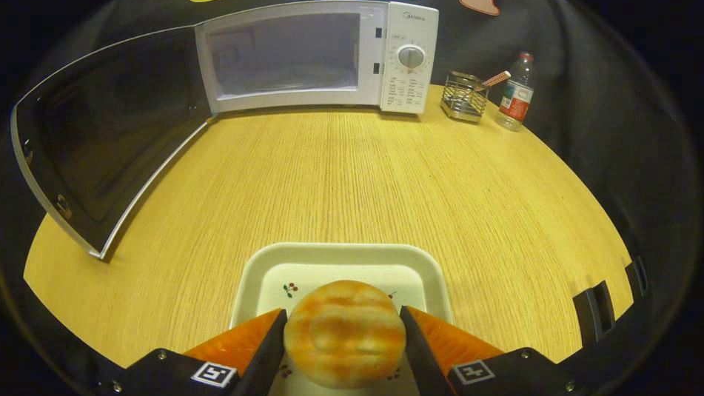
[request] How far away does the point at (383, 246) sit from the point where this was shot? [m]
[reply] approx. 0.172 meters
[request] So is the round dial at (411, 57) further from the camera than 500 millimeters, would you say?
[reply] nope
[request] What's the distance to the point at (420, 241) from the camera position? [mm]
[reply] approx. 199 millimeters
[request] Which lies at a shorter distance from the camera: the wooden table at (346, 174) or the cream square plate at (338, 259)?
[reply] the cream square plate
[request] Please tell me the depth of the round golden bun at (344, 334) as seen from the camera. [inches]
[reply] approx. 3.8 inches
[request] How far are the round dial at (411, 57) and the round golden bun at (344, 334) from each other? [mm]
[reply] approx. 384 millimeters
